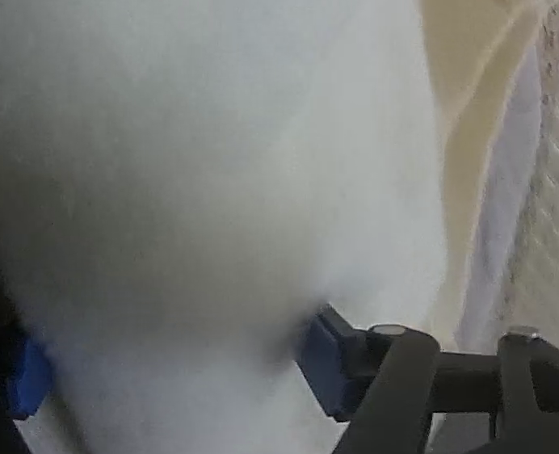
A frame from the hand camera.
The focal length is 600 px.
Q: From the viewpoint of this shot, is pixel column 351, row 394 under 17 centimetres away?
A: Yes
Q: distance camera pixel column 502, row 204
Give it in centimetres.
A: 80.6
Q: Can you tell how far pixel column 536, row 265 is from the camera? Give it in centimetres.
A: 118.5
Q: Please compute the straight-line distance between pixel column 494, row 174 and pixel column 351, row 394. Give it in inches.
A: 28.7
